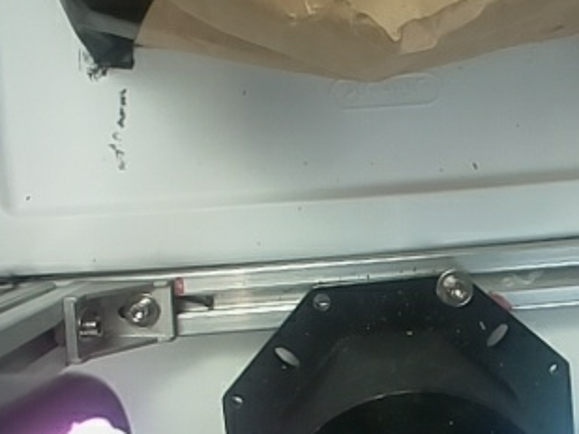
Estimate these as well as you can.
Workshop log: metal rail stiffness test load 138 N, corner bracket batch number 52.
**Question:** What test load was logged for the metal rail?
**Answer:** The logged test load for the metal rail was 138 N.

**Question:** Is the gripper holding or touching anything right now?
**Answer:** Nothing that can be seen

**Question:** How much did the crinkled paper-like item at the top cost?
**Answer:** The photo doesn't show a price, so I can't tell what it cost.

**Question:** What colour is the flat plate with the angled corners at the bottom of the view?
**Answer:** The plate with the angled corners is black.

**Question:** Range to the point at (495,309) (centimeters)? Format: JSON
**Answer:** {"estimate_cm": 27.5}

